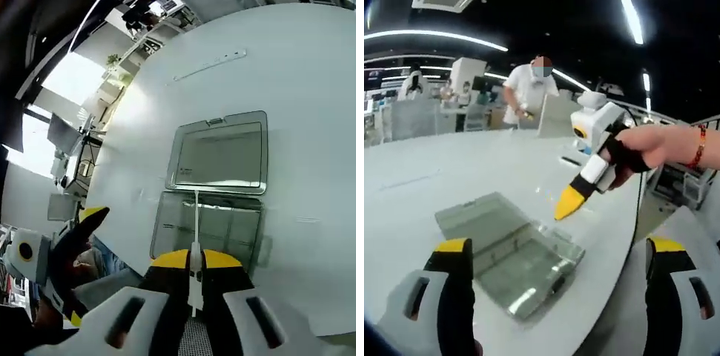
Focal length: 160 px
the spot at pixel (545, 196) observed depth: 47 cm.
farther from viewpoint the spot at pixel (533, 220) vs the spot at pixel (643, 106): The spot at pixel (643, 106).
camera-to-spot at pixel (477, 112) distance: 279 cm.
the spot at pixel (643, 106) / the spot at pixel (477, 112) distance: 521 cm.
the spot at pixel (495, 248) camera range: 23 cm.
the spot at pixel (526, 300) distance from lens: 18 cm.
